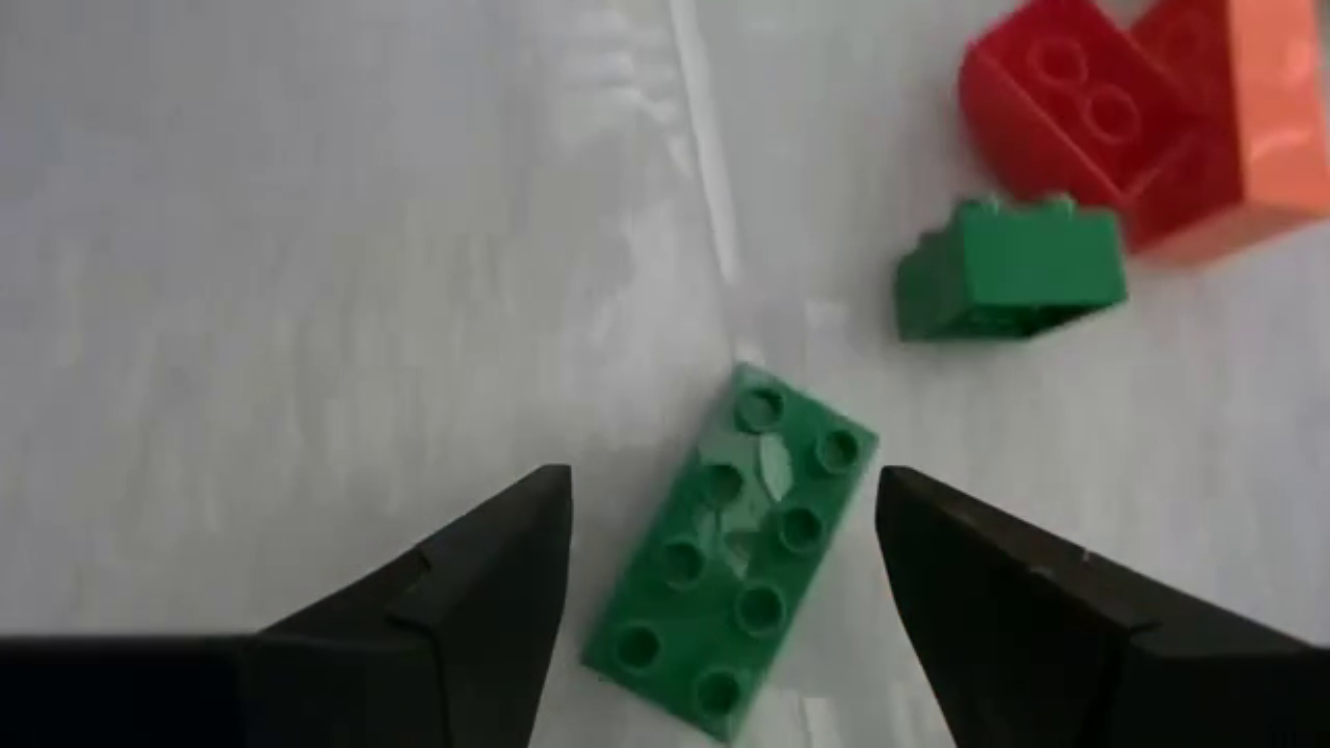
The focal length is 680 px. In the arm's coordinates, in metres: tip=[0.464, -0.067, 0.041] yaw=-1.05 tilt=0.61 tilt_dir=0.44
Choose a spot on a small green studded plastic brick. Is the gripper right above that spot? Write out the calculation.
Small green studded plastic brick: at (732, 545)
Going straight down, the gripper lands at: (713, 499)
Offset right in the image ≈ 0.003 m
Offset up in the image ≈ -0.009 m
Image right, in the arm's axes = (cos(yaw), sin(yaw)) = (cos(-1.05), sin(-1.05)) = (0.498, -0.867)
Image up, in the arm's axes = (-sin(yaw), cos(yaw)) = (0.867, 0.498)
Move = offset right × image right + offset up × image up = 0.003 × (0.498, -0.867) + (-0.009) × (0.867, 0.498) = (-0.006, -0.007) m
Target = tip + move = (0.464, -0.067) + (-0.006, -0.007) = (0.458, -0.074) m
Length of the move = √((-0.006)² + (-0.007)²) = 0.009 m
Lined up (within 0.02 m)? 0.009 < 0.02, so yes
